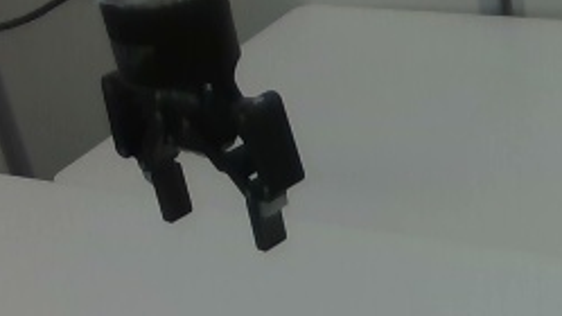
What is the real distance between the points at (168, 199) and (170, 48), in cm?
14.3
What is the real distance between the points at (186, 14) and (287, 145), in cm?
9.7
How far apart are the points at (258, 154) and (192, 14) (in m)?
0.089
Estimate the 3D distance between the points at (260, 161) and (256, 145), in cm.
1.0
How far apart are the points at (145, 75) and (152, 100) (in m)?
0.053
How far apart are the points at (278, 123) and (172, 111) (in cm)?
7.8
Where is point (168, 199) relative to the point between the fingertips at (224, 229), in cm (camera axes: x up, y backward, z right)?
2.1, -1.3, -4.0
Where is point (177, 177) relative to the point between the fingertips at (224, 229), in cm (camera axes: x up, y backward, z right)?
3.6, -1.5, -3.4
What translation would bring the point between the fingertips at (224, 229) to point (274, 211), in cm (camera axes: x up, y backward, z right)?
0.8, 4.7, 3.9
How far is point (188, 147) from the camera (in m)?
0.867
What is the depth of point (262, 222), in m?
0.864
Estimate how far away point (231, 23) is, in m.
0.831
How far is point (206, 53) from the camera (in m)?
0.814
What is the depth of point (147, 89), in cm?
81.9
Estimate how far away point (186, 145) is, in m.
0.867
